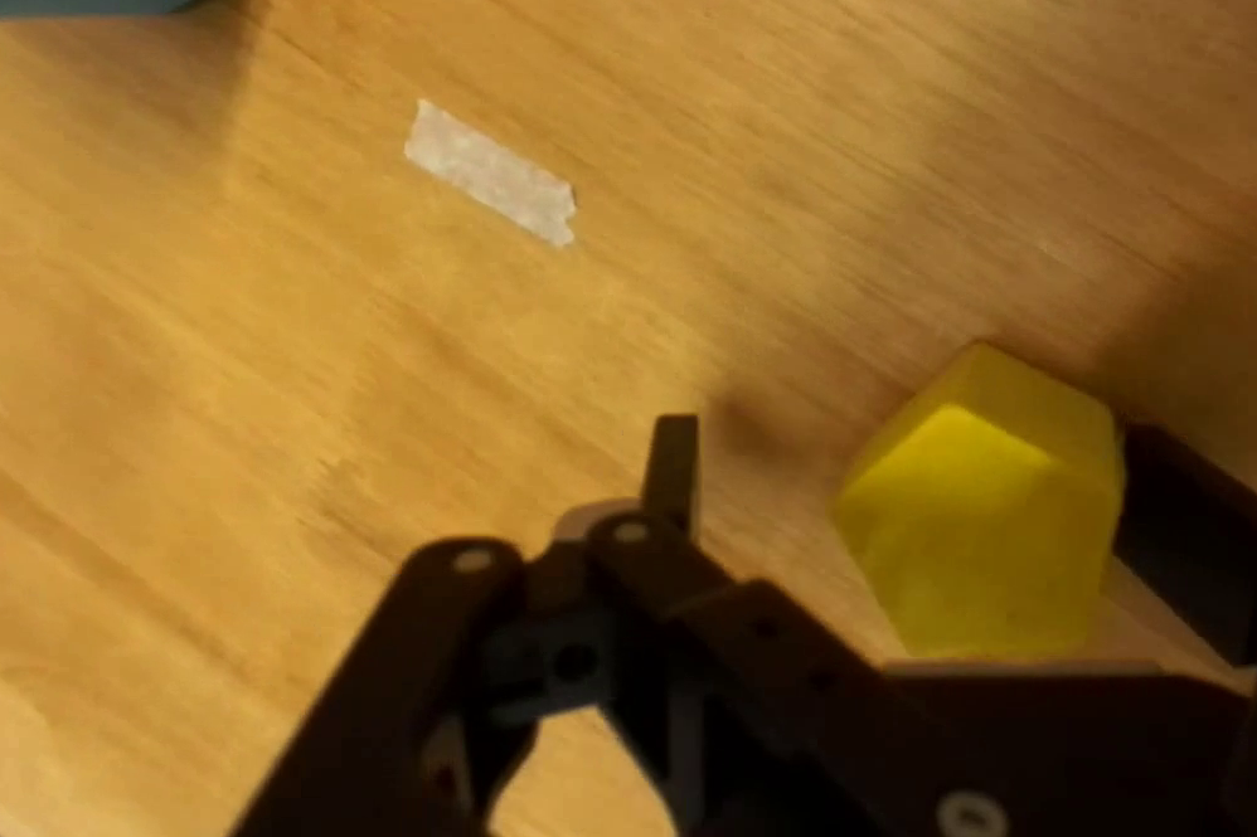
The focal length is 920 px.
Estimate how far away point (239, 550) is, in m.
0.254
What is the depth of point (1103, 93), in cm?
15.4
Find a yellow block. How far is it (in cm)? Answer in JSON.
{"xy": [990, 522], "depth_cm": 14.0}
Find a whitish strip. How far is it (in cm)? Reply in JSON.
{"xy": [491, 171], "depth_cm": 20.0}
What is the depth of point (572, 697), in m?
0.117
